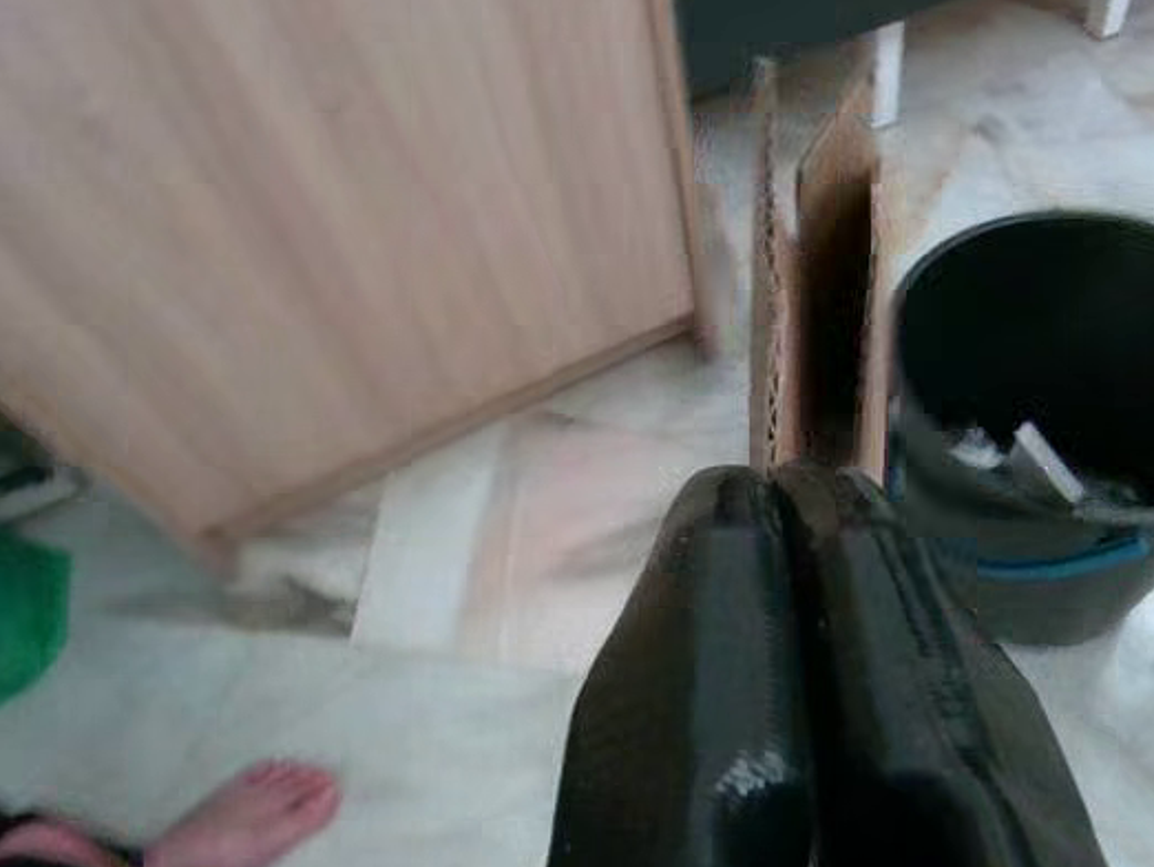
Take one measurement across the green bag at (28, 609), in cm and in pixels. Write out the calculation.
True size ≈ 13.9 cm
Edge pixels: (28, 542), (28, 686)
Size in the image = 686 − 542 = 144 px
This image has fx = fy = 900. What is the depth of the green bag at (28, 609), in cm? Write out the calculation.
Depth = focal length × true size ÷ size in the image = 900 × 13.9 ÷ 144 = 86.9 cm
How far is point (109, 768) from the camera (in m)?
0.799
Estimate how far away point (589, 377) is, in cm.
97.5
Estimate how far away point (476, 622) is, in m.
0.825
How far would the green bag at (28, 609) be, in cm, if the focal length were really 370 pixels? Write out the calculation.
Depth = focal length × true size ÷ size in the image = 370 × 13.9 ÷ 144 = 35.7 cm
